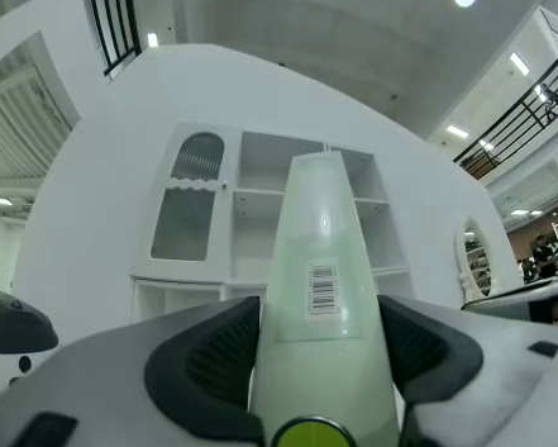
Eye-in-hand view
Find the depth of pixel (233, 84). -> 135.0 cm
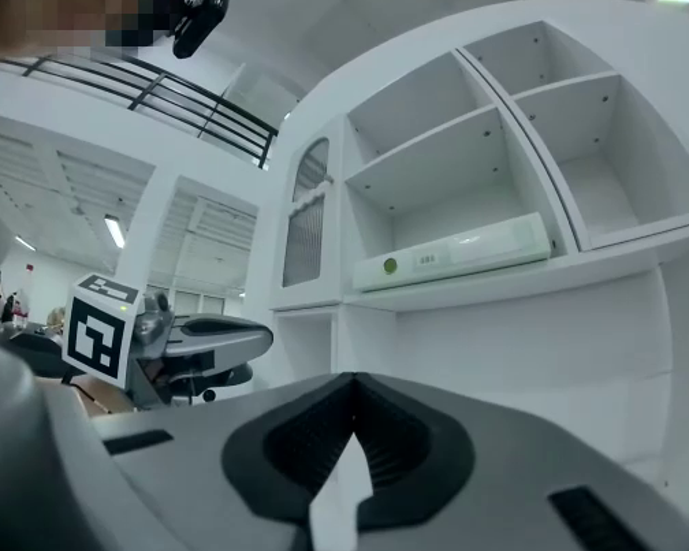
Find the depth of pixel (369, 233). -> 54.6 cm
